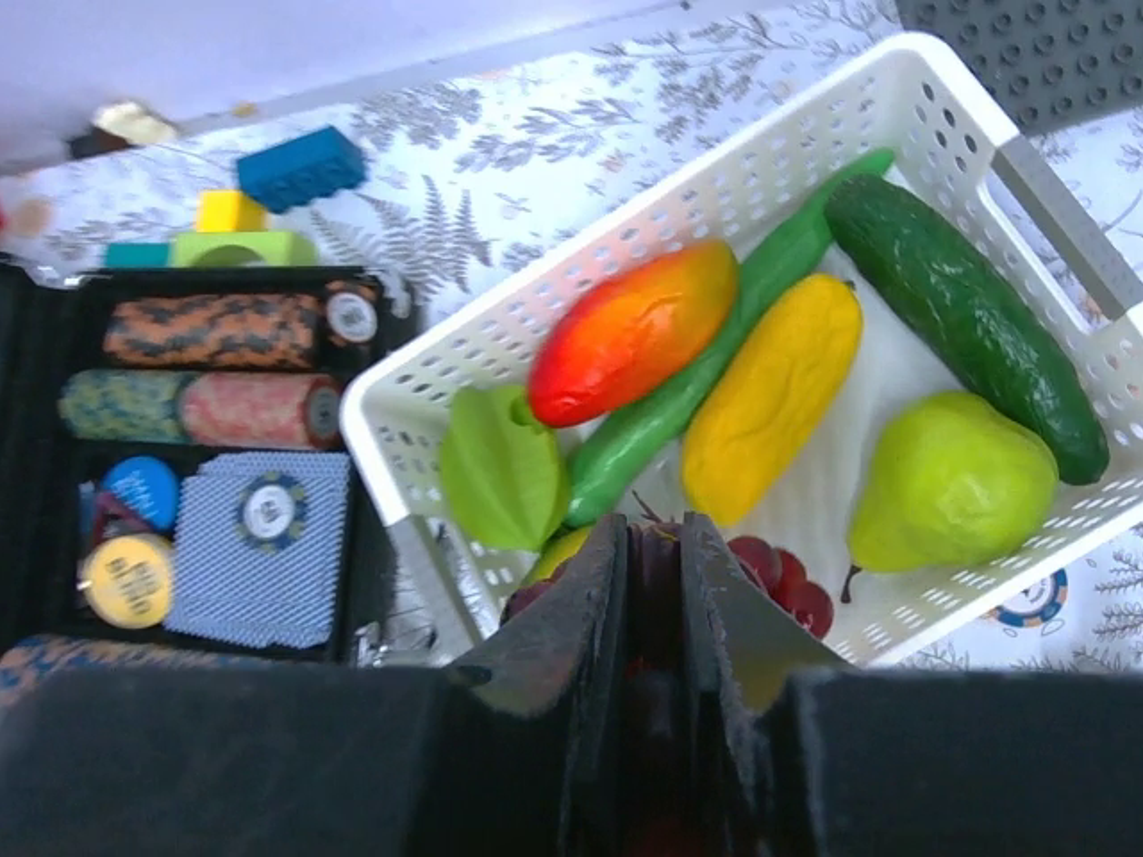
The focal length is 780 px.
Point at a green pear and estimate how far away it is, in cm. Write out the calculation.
Pixel: (956, 500)
Opposite edges: (868, 466), (1042, 521)
Size in pixels = √((1042 − 868)² + (521 − 466)²) = 182 px
True size ≈ 7.1 cm
Distance from the camera = focal length × true size / size in pixels = 780 × 7.1 / 182 = 30.4 cm
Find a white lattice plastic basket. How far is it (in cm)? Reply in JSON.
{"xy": [902, 99], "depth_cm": 33.4}
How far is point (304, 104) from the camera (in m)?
0.467
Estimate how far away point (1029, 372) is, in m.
0.320
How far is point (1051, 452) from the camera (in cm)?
30.9
